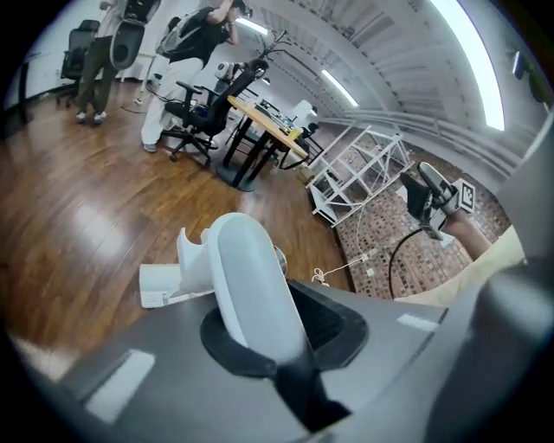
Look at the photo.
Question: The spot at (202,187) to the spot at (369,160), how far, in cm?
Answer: 281.6

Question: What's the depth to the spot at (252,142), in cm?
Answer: 164.3

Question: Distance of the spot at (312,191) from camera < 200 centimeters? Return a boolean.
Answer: False

